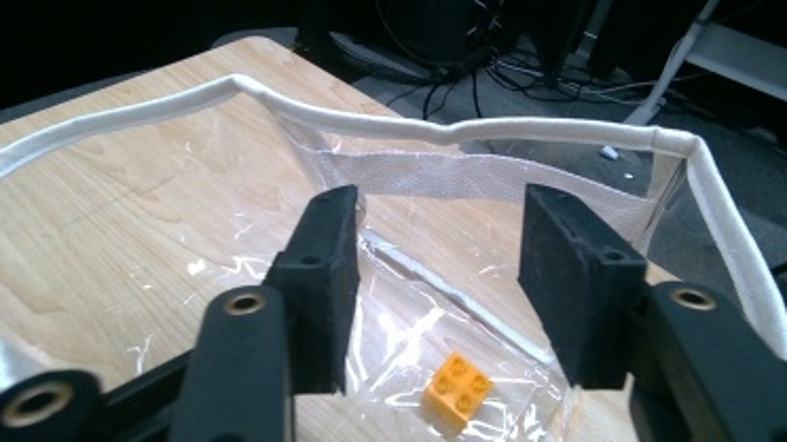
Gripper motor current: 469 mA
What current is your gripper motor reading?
469 mA
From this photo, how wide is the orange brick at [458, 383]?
3.1 centimetres
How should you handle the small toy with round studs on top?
Grip the block by two opposite flat sides with gentle pressure, taking care not to pinch the plastic around it.
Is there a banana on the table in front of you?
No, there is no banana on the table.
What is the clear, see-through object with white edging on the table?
It looks like a clear plastic bag or pouch with white trim.
